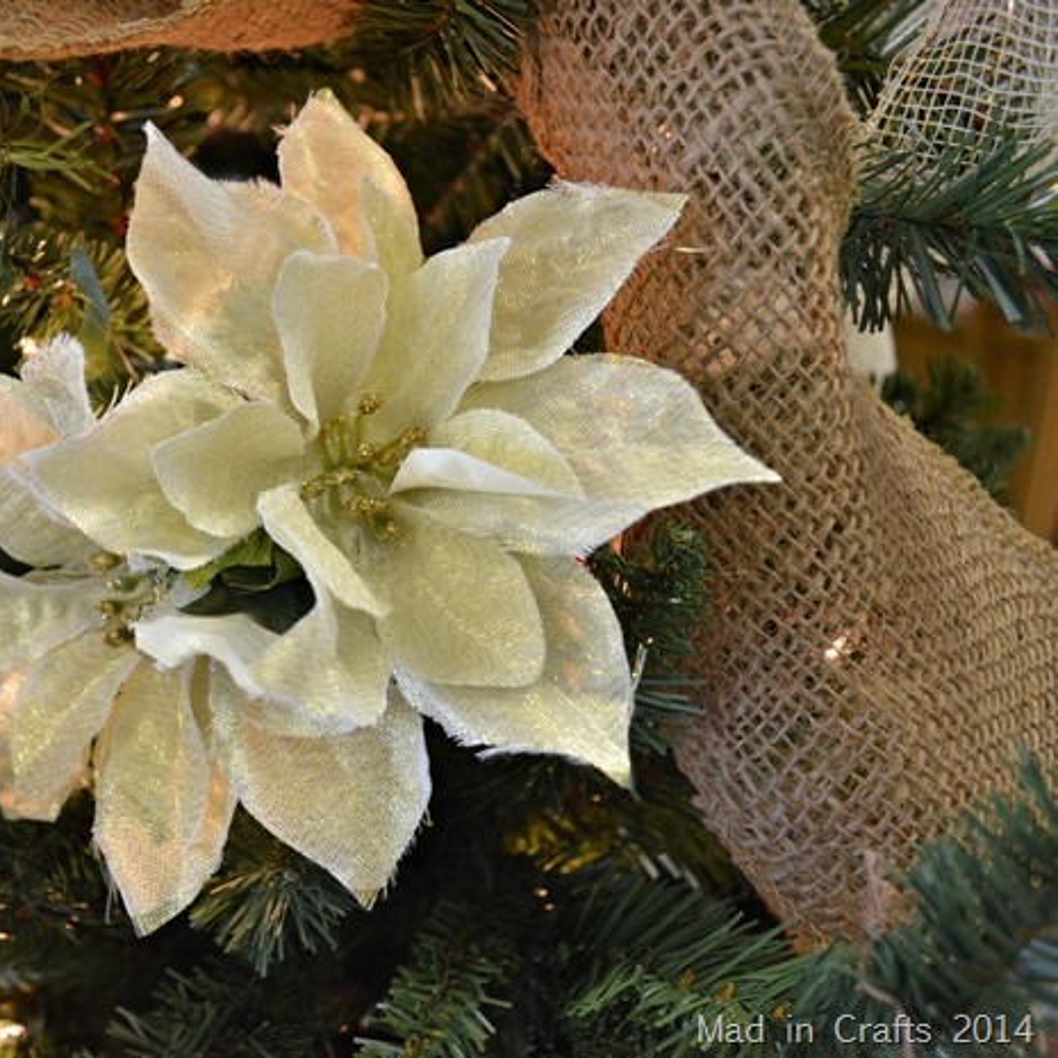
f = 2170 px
What is the distance between the camera and the flower petal near (x=626, y=431)?
approximately 46.8 cm
What's the depth of the white poinsettia near (x=394, y=444) in this frame?
approximately 48.1 cm
Give an estimate of the distance between the flower center near (x=360, y=467) and the white poinsettia near (x=394, y=444).
approximately 0.9 cm
Tell me the distance from the viewpoint to the flower center near (x=360, y=467).
approximately 48.3 cm
How far off is the point at (x=187, y=724) from whoever took this picture?
approximately 48.9 cm
Estimate the real-world distance between the flower petal near (x=626, y=431) and the point at (x=761, y=845).
approximately 11.5 cm
Tell me the distance from the viewpoint to the point at (x=761, y=845).
approximately 51.7 cm
